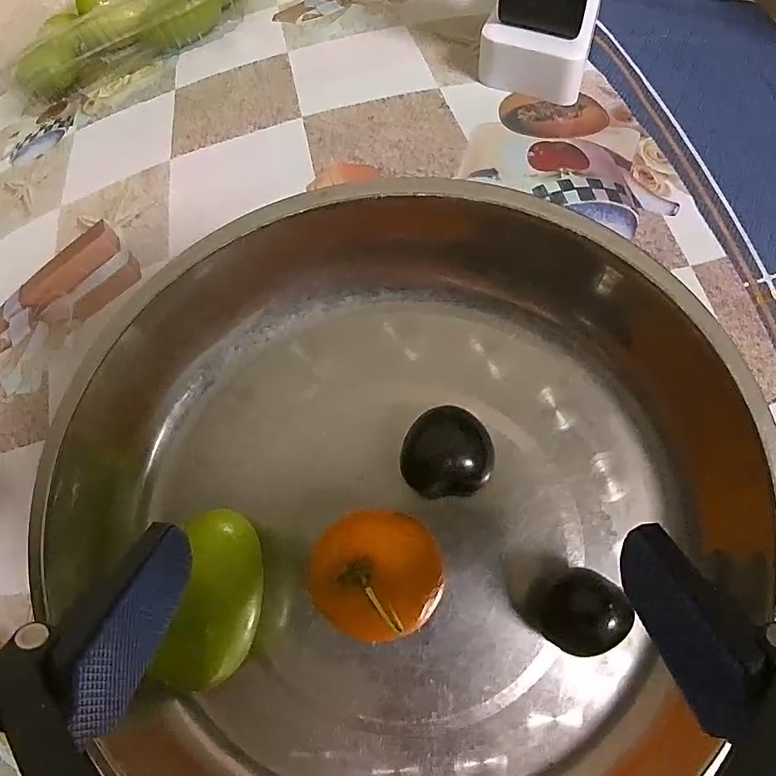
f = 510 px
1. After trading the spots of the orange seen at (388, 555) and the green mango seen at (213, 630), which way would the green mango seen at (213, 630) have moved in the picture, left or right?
right
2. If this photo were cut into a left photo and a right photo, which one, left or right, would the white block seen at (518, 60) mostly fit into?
right
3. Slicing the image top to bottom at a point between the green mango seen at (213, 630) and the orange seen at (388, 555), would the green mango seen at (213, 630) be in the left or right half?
left
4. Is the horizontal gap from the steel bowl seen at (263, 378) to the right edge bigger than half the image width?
yes
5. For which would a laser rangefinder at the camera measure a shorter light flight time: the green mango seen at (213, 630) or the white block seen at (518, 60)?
the green mango
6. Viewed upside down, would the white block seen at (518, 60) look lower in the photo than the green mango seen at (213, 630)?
yes
